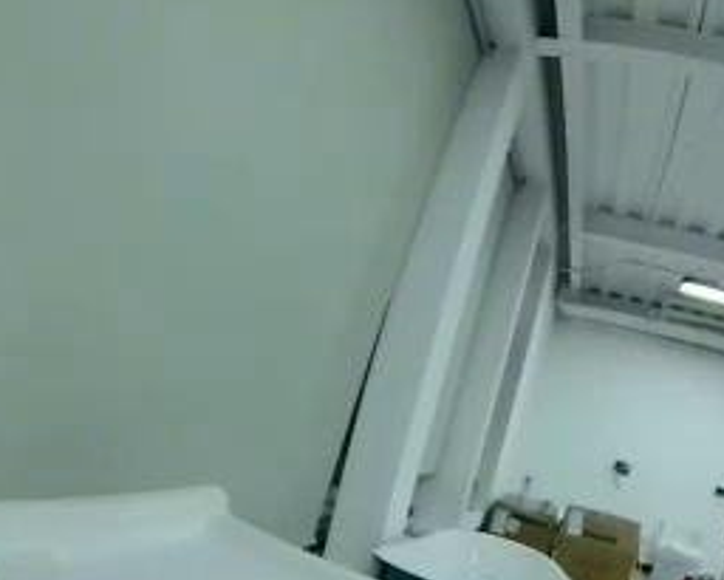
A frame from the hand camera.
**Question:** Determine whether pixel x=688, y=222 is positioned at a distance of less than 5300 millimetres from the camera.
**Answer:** yes

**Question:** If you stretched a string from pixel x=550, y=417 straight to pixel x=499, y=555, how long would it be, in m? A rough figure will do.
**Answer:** 2.35 metres

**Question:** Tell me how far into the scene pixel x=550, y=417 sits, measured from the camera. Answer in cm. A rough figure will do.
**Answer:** 353 centimetres

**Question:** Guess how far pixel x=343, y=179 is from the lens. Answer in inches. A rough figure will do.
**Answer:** 45 inches

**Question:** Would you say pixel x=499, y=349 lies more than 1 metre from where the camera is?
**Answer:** yes

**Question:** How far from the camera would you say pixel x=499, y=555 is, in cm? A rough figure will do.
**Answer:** 149 centimetres

